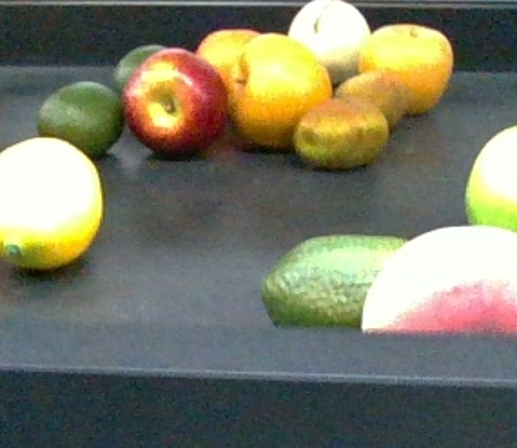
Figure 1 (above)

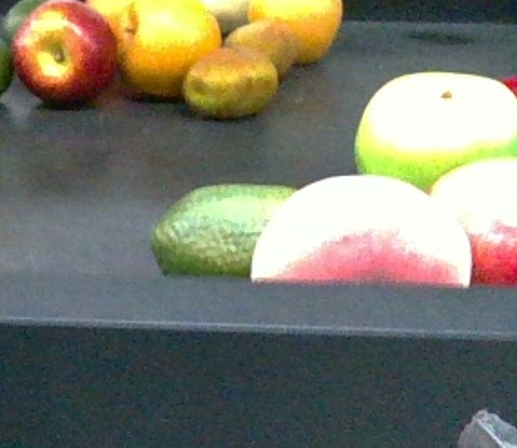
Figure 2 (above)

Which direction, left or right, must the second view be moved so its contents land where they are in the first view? Right.
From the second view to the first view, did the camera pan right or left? Left.
